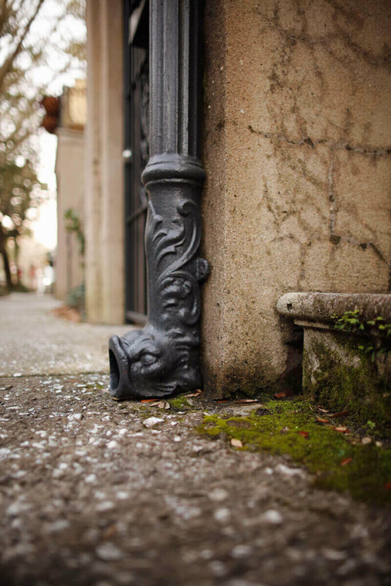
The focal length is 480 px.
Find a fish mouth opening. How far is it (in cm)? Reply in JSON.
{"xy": [118, 369], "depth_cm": 89.6}
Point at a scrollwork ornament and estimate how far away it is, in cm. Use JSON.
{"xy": [167, 301], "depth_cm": 89.3}
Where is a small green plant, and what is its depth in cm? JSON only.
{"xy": [75, 228], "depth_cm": 241.9}
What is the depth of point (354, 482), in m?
0.65
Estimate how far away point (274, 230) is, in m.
0.89
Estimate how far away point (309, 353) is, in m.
0.86
